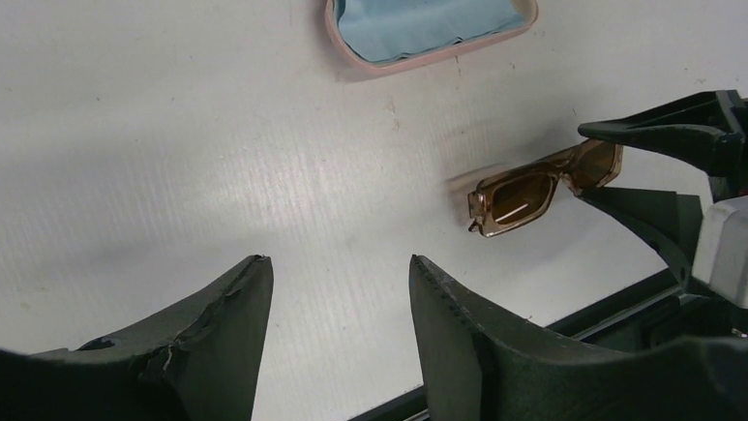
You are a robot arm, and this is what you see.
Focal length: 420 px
Q1. What's the forward offset of the light blue cloth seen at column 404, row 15 from the fingertips along the tool axis in centimeters? Tell me briefly.
A1. About 20.2 cm along the axis.

Q2. Tell me the gap between the fingertips and the pink case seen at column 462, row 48. Answer in centimeters. Tell me briefly.
A2. Approximately 20.0 cm.

Q3. Does the light blue cloth lie left or right of the jaws? Tell me briefly.
A3. From what I can see, right.

